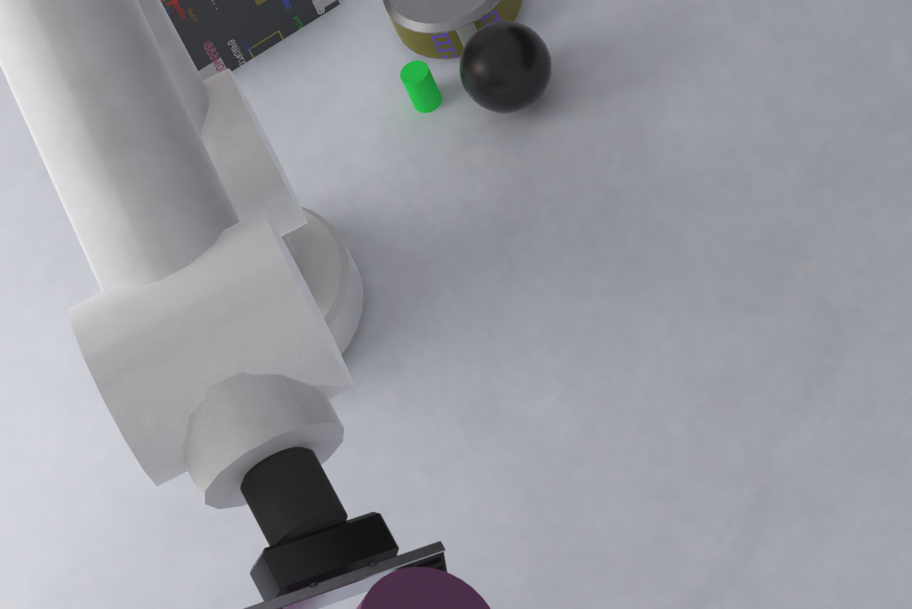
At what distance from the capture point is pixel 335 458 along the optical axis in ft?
5.988

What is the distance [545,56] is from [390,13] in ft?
0.389

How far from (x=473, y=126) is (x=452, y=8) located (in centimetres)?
7.6

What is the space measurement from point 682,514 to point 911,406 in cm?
14.0

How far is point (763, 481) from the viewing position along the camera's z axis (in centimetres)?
173.3

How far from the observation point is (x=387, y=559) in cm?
151.1

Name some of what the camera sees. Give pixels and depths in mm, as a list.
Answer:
- cap [421,86]: 1935 mm

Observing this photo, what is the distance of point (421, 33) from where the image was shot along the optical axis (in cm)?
195.4

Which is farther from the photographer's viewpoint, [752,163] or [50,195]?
[50,195]

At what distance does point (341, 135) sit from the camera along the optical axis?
1.965 meters

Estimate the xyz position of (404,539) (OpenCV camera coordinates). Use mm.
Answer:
(-29, 133, 1779)

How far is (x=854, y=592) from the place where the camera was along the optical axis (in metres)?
1.677

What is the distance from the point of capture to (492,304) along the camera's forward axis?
73.06 inches

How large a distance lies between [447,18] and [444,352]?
0.754ft

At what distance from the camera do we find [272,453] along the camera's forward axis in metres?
1.512

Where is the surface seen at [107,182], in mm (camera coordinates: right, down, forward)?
(-171, -60, 1536)

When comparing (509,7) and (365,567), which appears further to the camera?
(509,7)

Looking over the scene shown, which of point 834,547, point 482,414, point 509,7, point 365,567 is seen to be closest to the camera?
point 365,567
